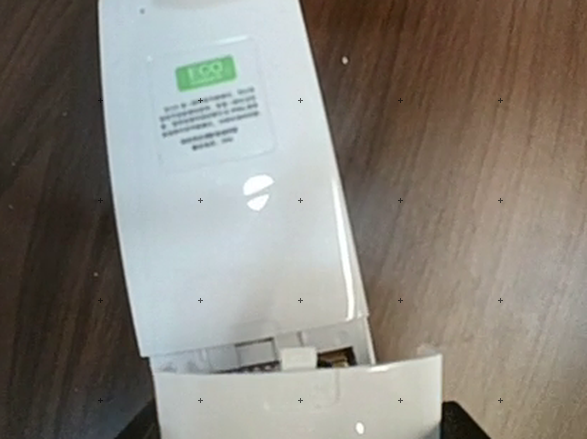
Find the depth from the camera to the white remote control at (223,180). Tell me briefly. Close to 10.9 cm.
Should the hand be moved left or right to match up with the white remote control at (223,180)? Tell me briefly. left
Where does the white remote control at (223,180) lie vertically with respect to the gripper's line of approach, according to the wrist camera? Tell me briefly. 4.2 cm up relative to the gripper axis.
